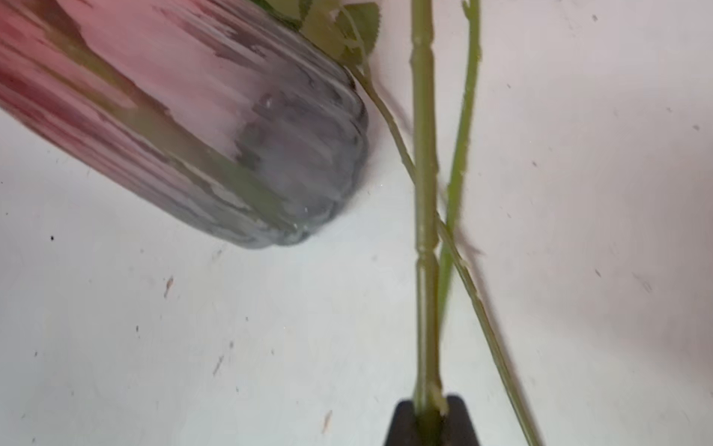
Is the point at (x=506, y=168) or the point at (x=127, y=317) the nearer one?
point at (x=506, y=168)
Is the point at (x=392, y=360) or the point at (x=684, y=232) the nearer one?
point at (x=684, y=232)
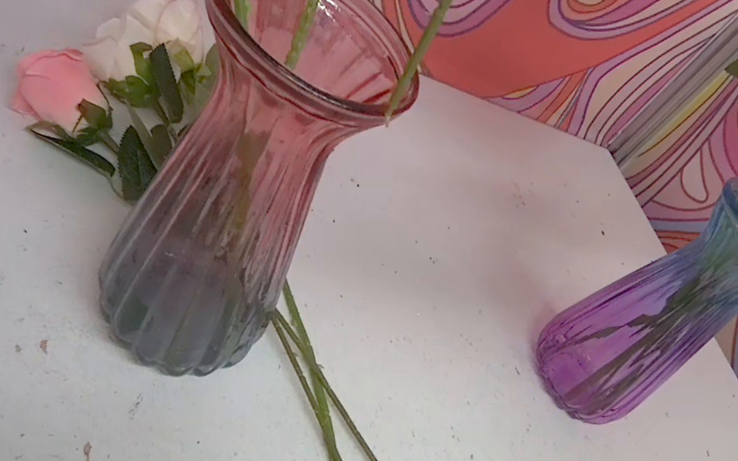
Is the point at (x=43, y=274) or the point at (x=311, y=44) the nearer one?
point at (x=311, y=44)
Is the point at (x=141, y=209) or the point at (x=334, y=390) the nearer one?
point at (x=141, y=209)
